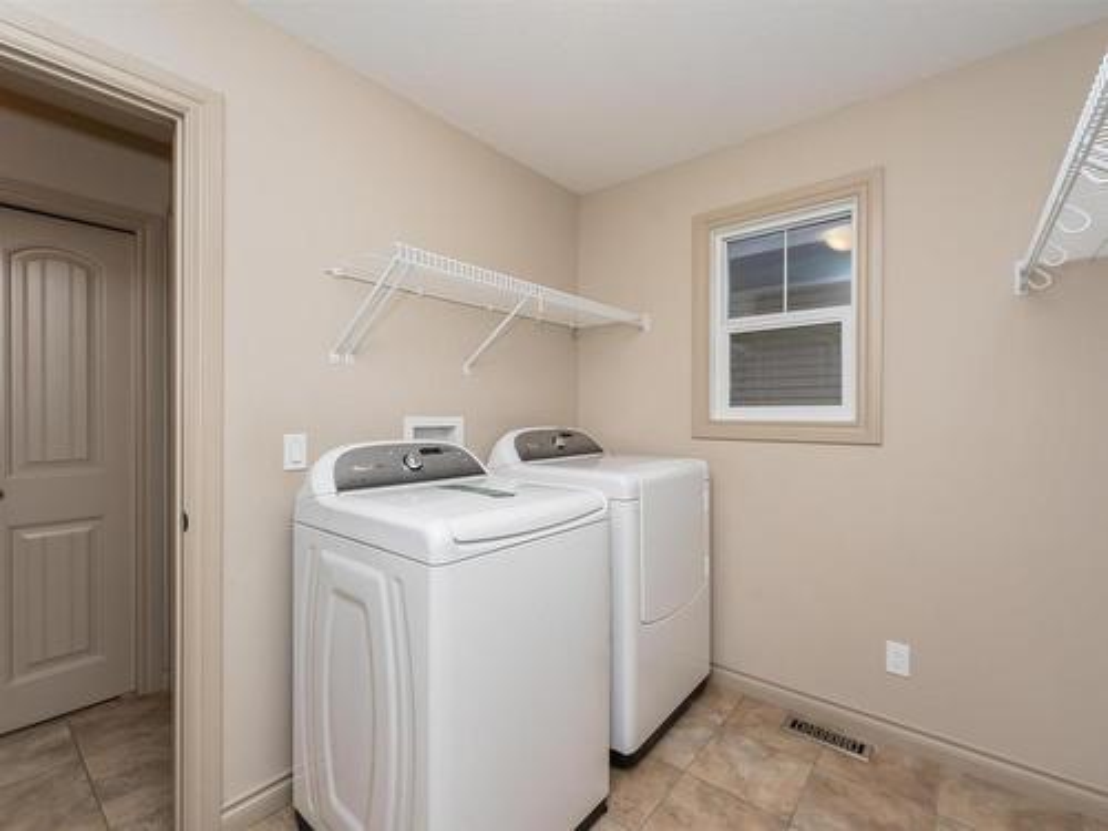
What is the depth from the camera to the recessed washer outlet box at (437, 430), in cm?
213.9
